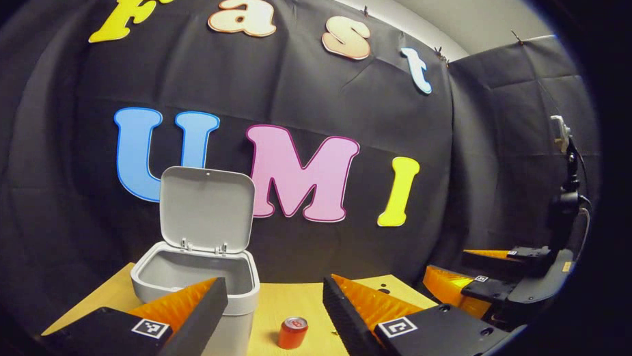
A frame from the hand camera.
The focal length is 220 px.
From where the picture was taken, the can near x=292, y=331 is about 38.1 cm away.
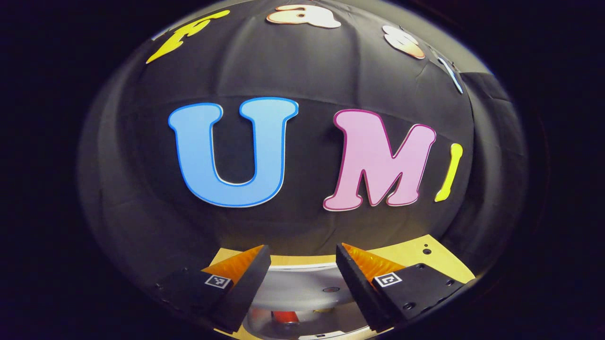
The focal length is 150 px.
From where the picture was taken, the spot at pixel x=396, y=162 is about 37.6 cm away.
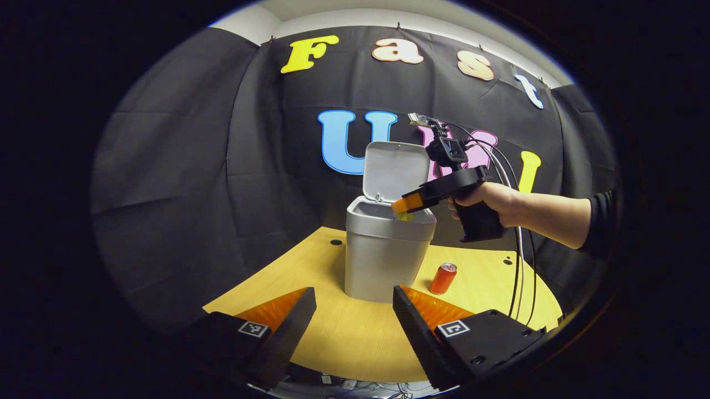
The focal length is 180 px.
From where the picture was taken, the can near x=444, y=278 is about 44.7 cm away.
